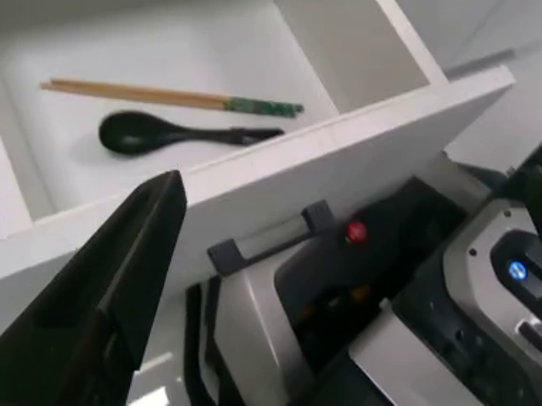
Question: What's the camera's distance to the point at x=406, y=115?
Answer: 12 inches

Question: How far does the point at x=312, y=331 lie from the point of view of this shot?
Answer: 22 inches

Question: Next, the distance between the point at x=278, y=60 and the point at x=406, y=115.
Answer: 10 inches

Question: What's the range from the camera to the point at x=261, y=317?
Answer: 21 inches

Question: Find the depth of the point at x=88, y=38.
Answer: 19 inches

